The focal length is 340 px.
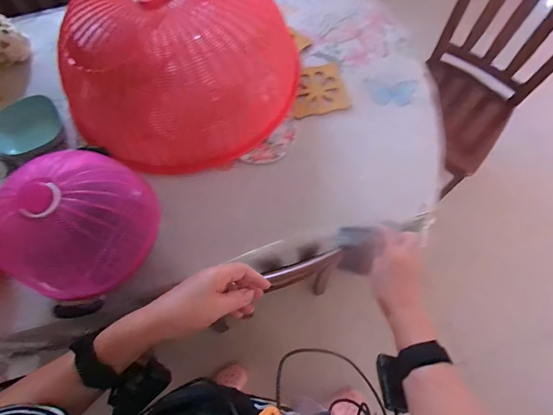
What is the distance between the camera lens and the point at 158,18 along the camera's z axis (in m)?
0.670

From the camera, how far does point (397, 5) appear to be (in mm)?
2406

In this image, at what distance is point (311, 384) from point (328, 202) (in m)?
0.725

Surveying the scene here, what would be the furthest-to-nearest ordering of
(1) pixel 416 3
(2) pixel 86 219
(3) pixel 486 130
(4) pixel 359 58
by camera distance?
(1) pixel 416 3
(3) pixel 486 130
(4) pixel 359 58
(2) pixel 86 219

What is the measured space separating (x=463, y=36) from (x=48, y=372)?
1.484 m

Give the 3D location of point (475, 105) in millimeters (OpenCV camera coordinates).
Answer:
(799, -409, 1352)

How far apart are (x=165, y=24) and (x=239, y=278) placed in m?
0.537

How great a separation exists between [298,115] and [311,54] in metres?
0.206

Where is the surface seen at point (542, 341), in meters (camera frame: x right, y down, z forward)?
(1.365, 0.686, 1.716)

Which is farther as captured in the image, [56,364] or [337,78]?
[337,78]

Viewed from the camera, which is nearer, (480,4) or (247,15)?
(247,15)

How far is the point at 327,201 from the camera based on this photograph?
2.414 feet

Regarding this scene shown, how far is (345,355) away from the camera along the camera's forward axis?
1.328 metres

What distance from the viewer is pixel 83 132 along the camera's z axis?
79.8cm

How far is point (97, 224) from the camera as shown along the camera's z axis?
23.98 inches

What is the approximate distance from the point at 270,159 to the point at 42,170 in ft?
1.380

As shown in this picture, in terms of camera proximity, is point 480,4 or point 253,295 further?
point 480,4

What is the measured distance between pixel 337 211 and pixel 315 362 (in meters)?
0.680

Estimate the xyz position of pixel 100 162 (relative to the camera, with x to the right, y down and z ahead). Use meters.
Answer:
(-0.299, -0.077, 0.585)

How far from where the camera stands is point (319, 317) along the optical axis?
1.379 m

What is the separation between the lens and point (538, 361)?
1.689 m

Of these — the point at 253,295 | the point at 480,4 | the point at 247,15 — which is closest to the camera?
the point at 253,295

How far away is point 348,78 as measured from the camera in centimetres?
84.8
